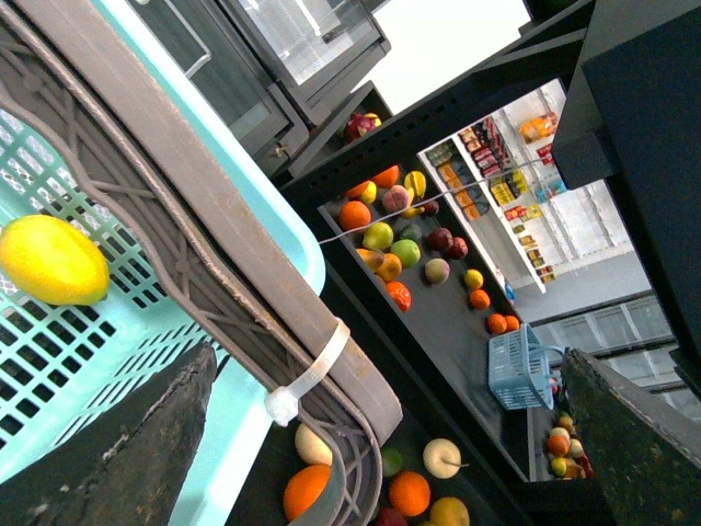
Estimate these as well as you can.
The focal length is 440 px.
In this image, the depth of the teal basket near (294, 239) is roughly 0.326 m.
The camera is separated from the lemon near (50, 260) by 0.313 m.
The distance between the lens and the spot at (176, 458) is 0.087 m.
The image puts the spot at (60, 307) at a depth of 0.355 m.
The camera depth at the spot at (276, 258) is 0.116 m.
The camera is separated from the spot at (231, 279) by 0.109 m.
